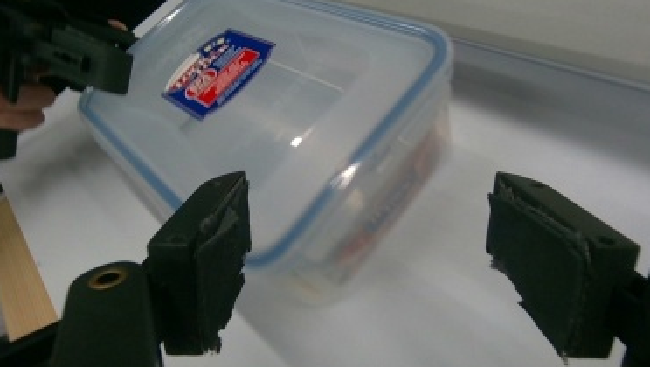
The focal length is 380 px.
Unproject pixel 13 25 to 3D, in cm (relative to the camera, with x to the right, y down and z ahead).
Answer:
(-16.2, -8.2, 20.0)

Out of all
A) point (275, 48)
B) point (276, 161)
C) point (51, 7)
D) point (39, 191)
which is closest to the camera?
point (276, 161)

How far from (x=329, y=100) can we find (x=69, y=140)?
299 mm

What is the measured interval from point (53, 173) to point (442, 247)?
0.324 m

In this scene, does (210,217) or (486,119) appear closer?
(210,217)

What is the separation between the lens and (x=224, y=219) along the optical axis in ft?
0.270

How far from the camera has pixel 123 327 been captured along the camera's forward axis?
0.056 meters

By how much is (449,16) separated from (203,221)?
0.216 metres

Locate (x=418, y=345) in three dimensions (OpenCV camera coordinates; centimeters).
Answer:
(3.9, 6.7, 15.8)

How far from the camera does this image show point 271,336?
0.600ft

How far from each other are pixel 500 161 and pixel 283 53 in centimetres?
11.8

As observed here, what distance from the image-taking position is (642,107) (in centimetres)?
17.2

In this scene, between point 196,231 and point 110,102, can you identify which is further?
point 110,102

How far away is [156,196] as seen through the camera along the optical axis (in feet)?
0.534

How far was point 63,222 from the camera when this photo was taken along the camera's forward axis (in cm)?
28.5

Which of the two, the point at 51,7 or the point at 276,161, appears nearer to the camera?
the point at 276,161

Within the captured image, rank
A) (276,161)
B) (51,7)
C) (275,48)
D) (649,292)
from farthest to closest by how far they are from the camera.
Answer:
(51,7) → (275,48) → (276,161) → (649,292)

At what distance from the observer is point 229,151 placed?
0.160 metres

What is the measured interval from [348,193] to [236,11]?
0.140 m

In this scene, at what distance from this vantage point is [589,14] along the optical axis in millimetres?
192

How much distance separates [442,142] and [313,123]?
84mm

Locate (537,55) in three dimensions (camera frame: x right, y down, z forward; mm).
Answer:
(115, -69, 199)

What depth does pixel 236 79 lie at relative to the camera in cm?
18.1
